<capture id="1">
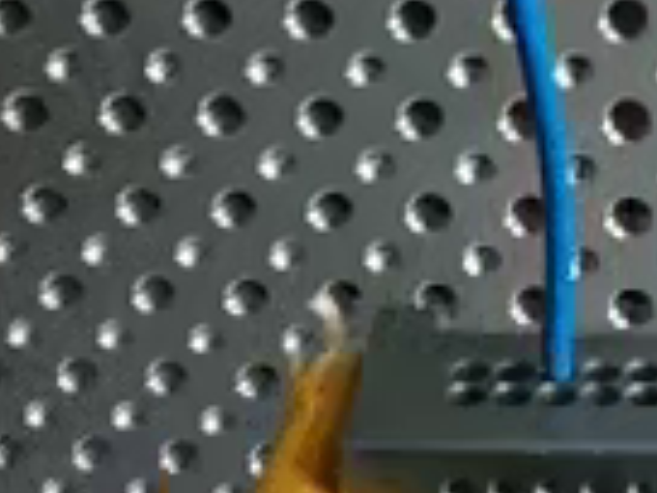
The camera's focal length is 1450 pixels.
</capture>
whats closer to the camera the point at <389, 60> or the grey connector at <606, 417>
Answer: grey connector at <606, 417>
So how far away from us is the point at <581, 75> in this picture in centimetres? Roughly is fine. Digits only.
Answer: 27
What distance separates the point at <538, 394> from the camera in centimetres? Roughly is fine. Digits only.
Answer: 12
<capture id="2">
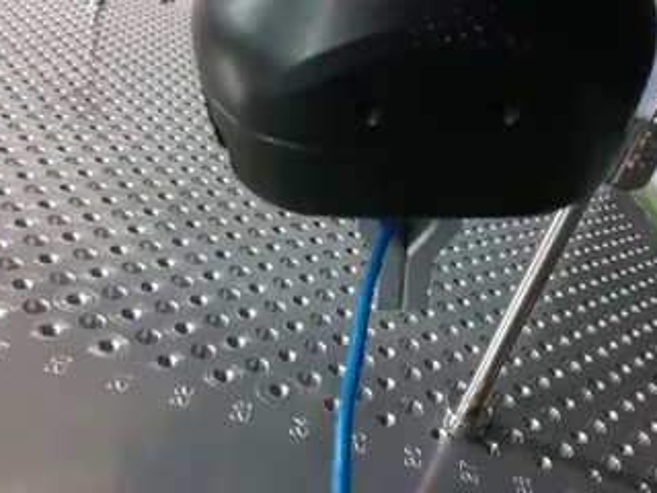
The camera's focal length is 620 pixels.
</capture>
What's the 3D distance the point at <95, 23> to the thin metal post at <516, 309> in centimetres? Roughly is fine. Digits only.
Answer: 51
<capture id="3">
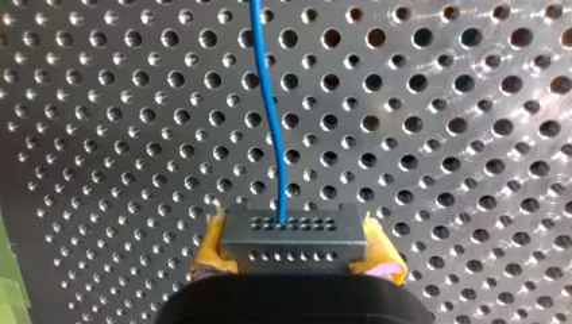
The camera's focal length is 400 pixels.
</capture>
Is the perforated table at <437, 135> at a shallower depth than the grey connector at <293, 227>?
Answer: Nope.
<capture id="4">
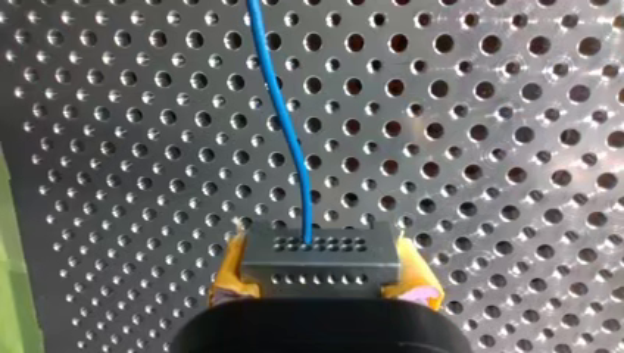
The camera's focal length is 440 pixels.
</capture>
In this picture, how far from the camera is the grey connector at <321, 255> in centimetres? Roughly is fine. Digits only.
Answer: 12
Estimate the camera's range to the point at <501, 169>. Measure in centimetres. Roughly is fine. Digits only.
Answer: 22
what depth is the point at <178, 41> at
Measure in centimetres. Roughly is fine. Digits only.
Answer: 22
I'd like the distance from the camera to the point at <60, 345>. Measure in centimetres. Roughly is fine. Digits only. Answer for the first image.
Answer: 33
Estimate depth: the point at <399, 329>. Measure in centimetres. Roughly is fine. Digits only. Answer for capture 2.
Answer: 27
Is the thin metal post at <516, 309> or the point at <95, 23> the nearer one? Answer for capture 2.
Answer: thin metal post at <516, 309>
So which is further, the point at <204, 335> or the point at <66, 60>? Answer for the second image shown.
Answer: point at <66, 60>
